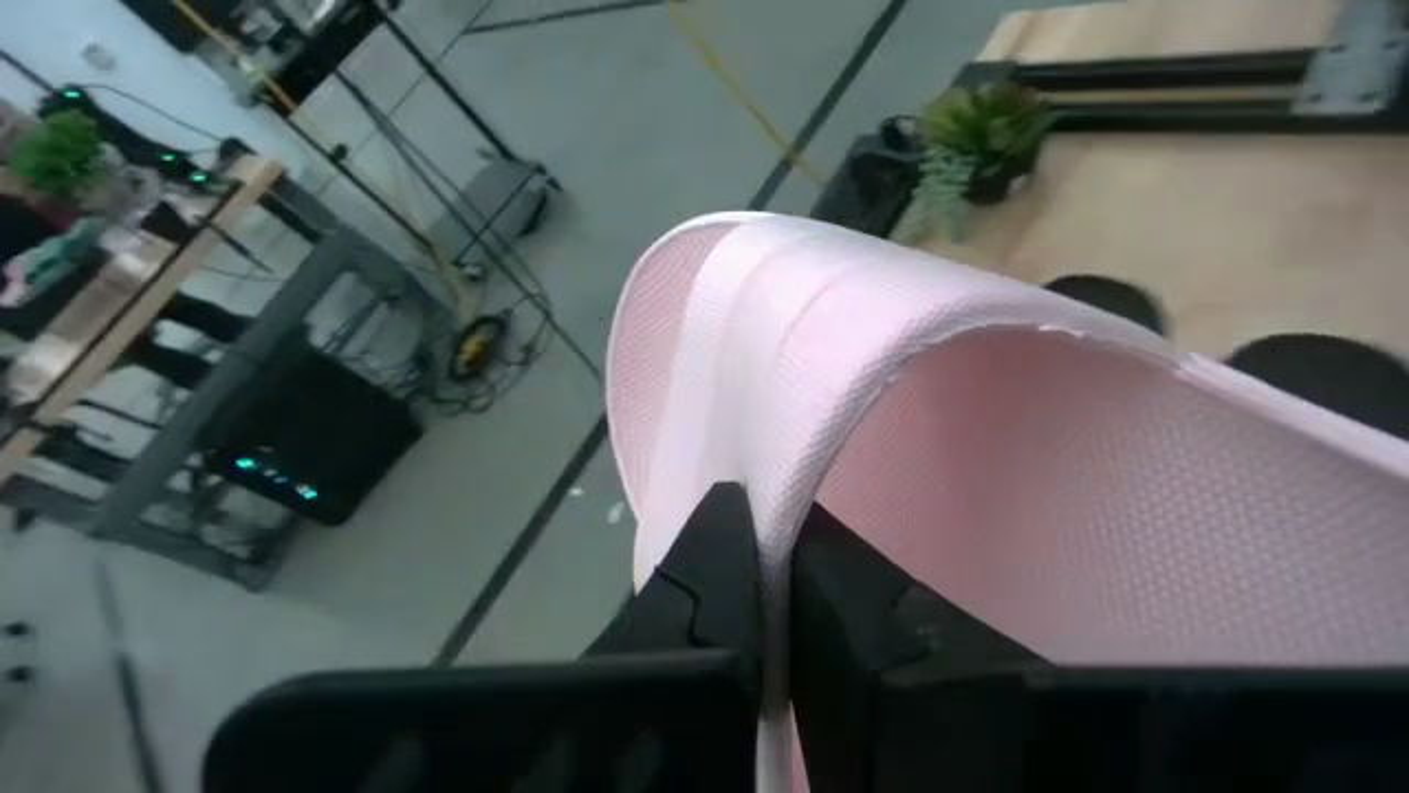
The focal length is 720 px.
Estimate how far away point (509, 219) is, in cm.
286.0
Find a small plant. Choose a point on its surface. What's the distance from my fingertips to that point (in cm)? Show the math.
Where the fingertips would meet: pixel (776, 526), depth ≈ 11.0 cm
Small plant: pixel (985, 122), depth ≈ 59.3 cm
Forward = object depth - fingertip depth = 59.3 - 11.0 = 48.3 cm
Right of the fingertips ≈ 22.0 cm
Down from the fingertips ≈ -25.3 cm
Total distance = sqrt(forward^2 + right^2 + down^2) = sqrt(48.3^2 + 22.0^2 + (-25.3)^2) = 58.8 cm
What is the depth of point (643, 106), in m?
3.051
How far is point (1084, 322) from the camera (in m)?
0.094
